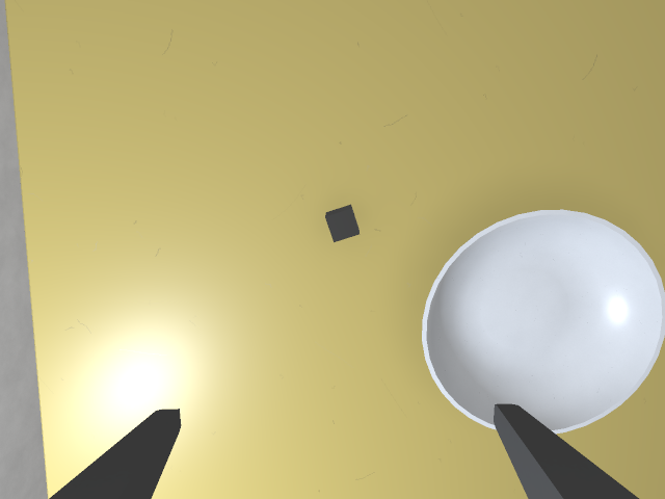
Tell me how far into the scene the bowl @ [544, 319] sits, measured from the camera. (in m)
0.360 m
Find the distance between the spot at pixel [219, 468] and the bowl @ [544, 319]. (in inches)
10.7 in
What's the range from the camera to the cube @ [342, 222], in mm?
333 mm
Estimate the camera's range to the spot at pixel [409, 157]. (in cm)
34.0 cm
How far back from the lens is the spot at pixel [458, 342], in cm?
36.0 cm
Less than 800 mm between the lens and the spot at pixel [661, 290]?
yep
